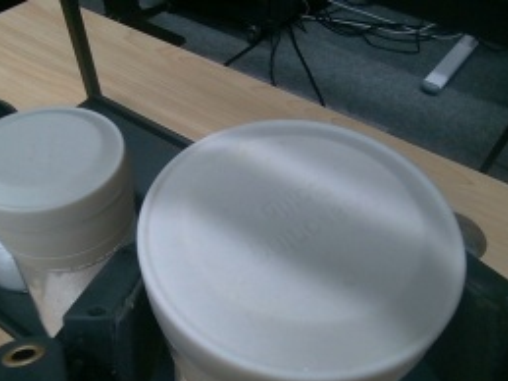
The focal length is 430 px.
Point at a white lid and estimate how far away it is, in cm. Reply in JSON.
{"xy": [44, 171], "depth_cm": 14.6}
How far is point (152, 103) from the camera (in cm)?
41.1
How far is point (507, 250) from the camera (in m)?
0.331
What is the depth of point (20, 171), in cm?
14.5
